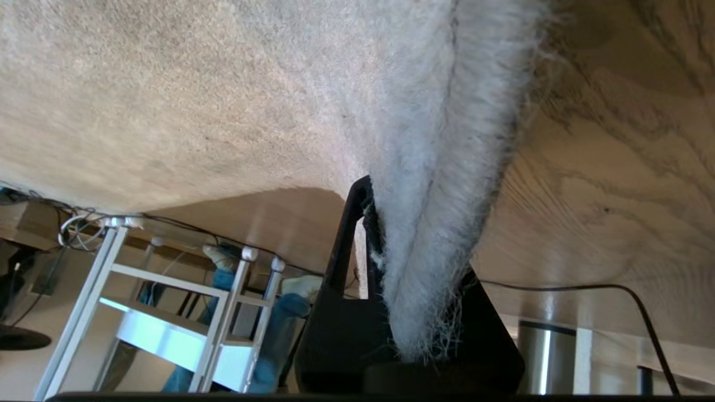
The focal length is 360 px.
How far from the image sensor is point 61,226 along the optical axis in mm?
1290

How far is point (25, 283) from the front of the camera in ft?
5.74

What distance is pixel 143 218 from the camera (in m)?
1.14

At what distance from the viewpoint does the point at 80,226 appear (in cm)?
135.5

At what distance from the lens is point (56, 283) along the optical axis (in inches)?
78.16

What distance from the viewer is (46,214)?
140.0 centimetres

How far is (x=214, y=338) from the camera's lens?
1.13 meters
